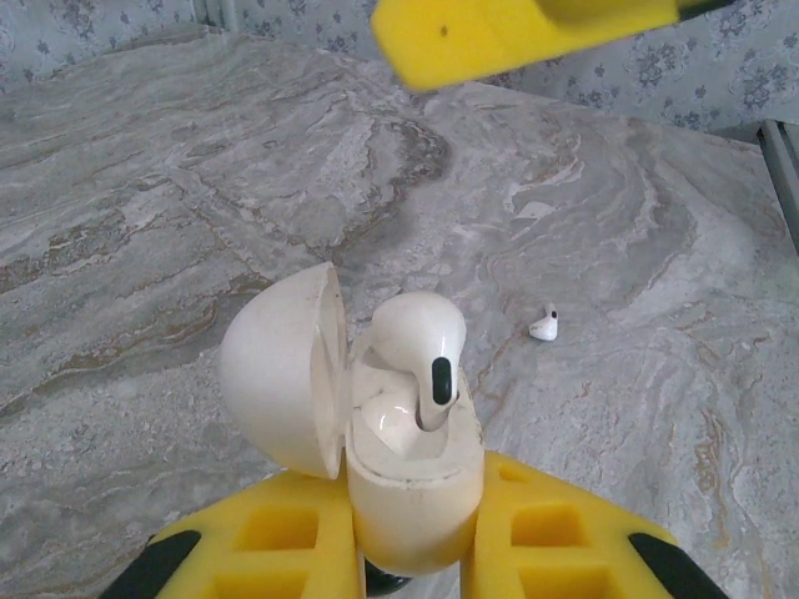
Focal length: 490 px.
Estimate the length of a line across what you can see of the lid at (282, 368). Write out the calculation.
Physical size: about 2.9 cm
Opposite edges: (280, 281), (286, 467)
Size in the image = sqrt((286 - 280)^2 + (467 - 281)^2) = 186 px
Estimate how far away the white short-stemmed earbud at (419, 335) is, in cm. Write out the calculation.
Physical size: about 2.0 cm
Opposite edges: (395, 295), (457, 396)
Size in the image = sqrt((457 - 395)^2 + (396 - 295)^2) = 119 px
Depth = focal length * physical size / size in the image = 490 * 2.0 / 119 = 8.2 cm
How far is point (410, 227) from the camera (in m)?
0.36
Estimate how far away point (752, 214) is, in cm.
41.1
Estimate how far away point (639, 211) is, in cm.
40.1
